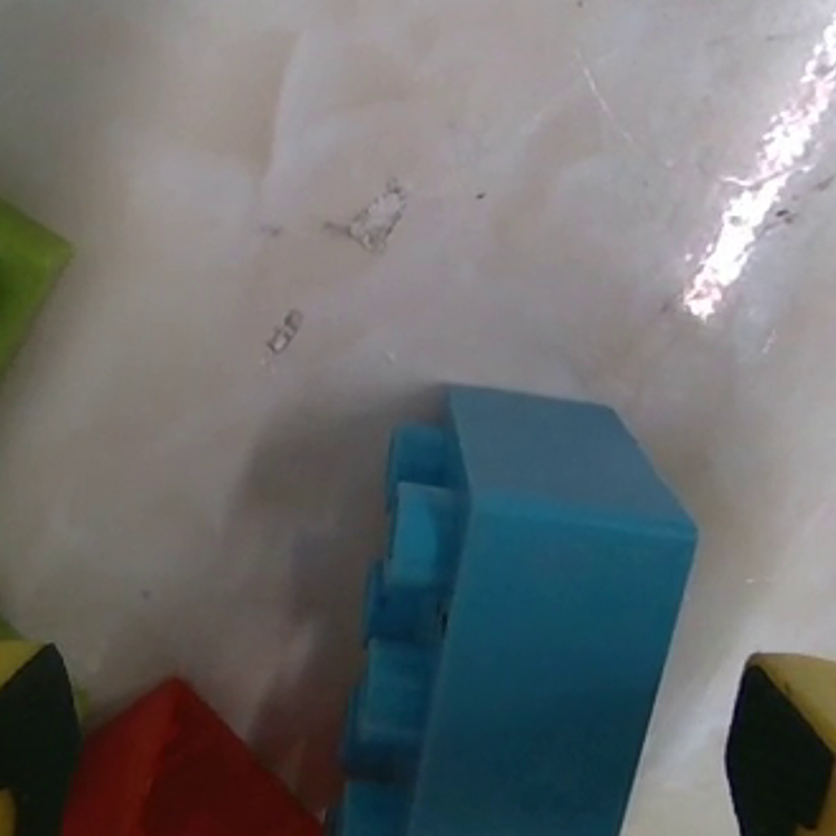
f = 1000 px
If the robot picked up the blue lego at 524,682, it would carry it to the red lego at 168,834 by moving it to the left in the frame.
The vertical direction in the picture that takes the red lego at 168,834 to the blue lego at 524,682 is up.
